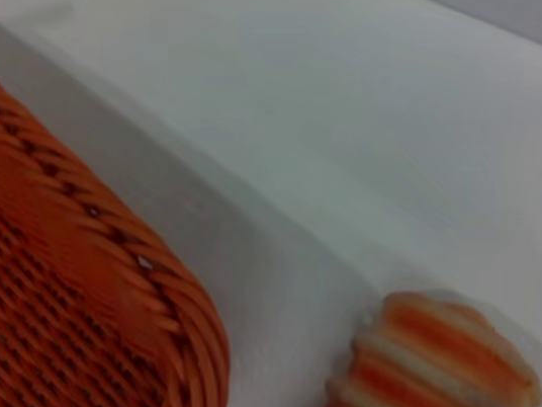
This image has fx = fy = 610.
**How far away does the bread at (437, 371) sit from the point where this was shot? Use a full sentence.**
The camera is separated from the bread at (437, 371) by 221 mm.

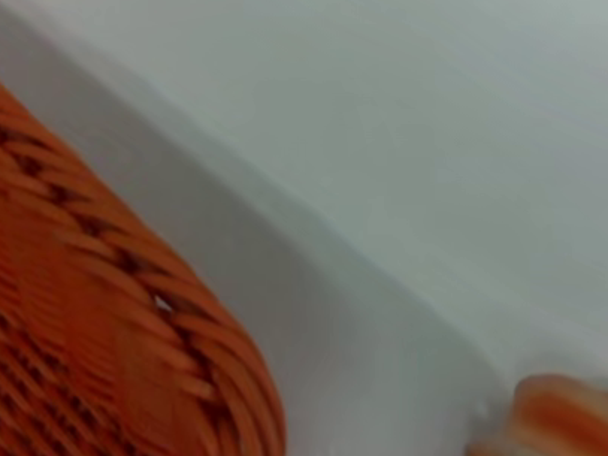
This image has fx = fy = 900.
**How far away does the point at (320, 337) sit from the point where this was shot? Use a full sentence.**
The camera is separated from the point at (320, 337) by 276 mm.

